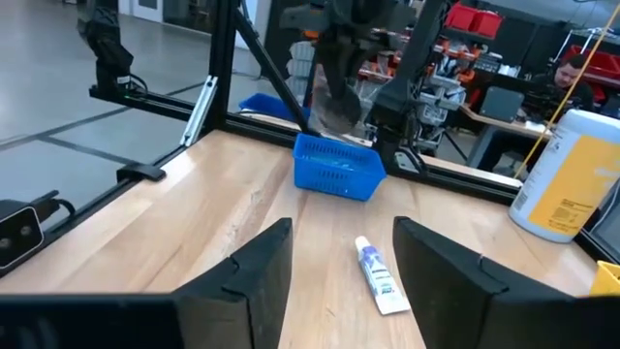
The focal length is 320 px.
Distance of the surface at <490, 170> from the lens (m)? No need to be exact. That's 2.22 meters.
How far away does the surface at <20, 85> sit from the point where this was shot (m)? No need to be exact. 2.61 meters, roughly.
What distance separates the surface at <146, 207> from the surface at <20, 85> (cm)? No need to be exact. Roughly 323 centimeters in a straight line.
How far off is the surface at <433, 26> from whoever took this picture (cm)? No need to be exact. About 54 centimeters from the camera.
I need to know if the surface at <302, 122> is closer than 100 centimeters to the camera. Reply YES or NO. YES.
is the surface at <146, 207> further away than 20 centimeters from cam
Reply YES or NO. YES.
